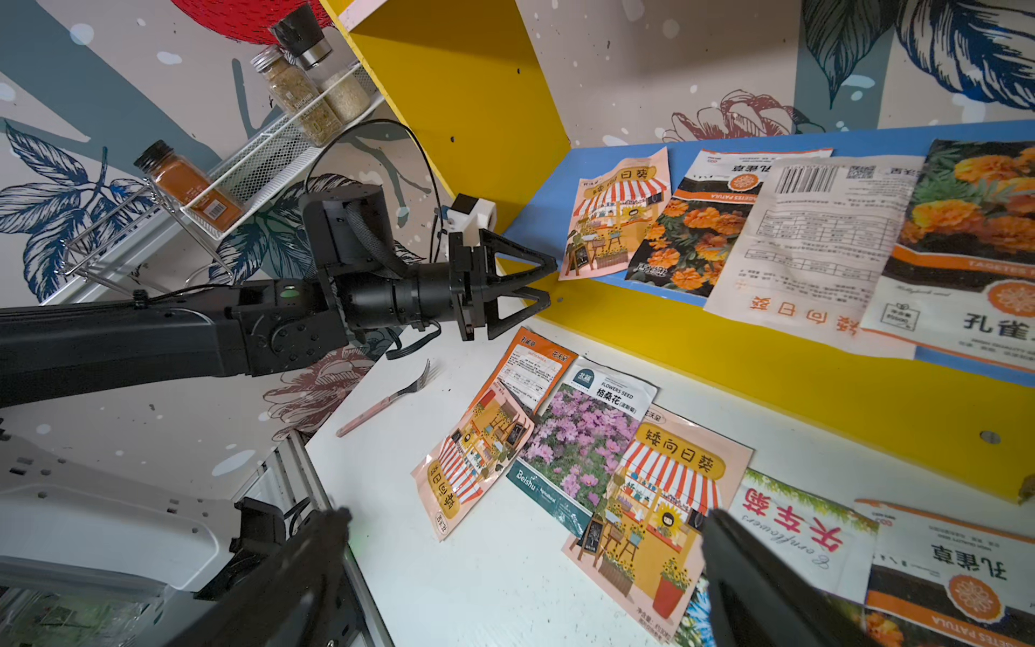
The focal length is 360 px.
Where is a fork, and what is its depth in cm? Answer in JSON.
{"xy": [415, 387], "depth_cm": 61.7}
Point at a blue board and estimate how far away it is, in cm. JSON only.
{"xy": [537, 230], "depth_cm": 46.2}
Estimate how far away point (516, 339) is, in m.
0.57
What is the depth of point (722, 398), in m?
0.38
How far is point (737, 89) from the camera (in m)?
0.50
